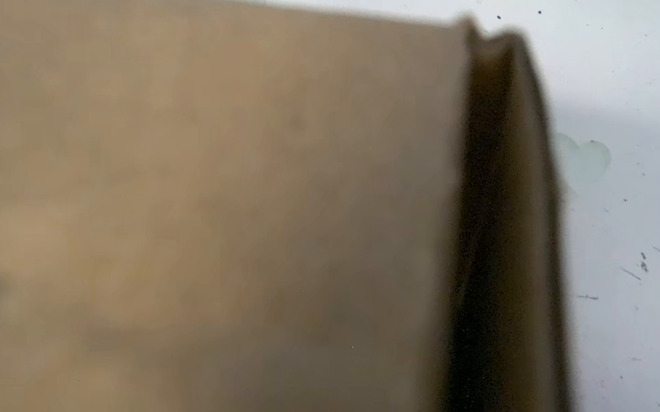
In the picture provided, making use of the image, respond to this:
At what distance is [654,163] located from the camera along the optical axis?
0.211 metres

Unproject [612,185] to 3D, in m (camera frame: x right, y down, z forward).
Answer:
(0.143, -0.010, 0.208)

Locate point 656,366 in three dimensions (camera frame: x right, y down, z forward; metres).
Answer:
(0.137, 0.063, 0.168)

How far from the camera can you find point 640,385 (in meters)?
0.166

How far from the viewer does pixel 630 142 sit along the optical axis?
0.716 ft

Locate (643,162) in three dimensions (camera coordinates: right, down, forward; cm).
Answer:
(16.4, -2.1, 21.2)

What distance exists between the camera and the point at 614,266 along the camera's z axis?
18.9 centimetres

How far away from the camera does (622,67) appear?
241mm

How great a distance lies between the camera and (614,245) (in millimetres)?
194

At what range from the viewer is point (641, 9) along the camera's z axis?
260mm

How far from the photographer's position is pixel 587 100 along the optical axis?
234 mm

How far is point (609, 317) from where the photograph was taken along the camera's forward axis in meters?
0.180
